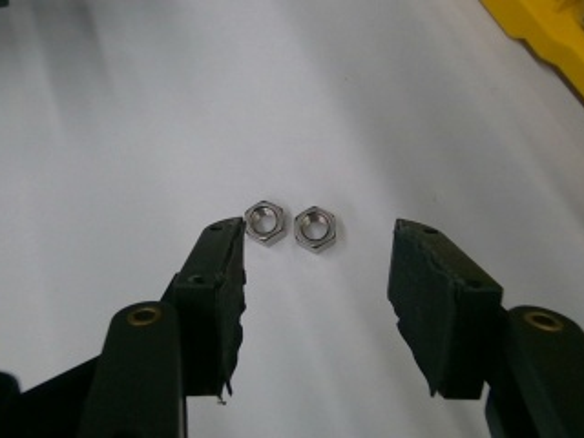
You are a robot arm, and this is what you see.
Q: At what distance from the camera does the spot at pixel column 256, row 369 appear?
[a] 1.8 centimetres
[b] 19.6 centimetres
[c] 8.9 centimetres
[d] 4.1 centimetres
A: b
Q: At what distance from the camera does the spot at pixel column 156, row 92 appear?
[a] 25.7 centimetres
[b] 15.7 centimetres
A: a
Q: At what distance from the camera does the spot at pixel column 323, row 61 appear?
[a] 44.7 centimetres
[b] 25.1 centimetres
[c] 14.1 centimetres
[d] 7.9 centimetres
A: b
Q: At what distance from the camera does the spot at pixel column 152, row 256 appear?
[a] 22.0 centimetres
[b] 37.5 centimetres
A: a
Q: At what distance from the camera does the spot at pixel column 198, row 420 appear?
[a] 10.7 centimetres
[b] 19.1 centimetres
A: b
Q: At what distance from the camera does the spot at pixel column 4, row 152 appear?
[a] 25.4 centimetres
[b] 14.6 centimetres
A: a
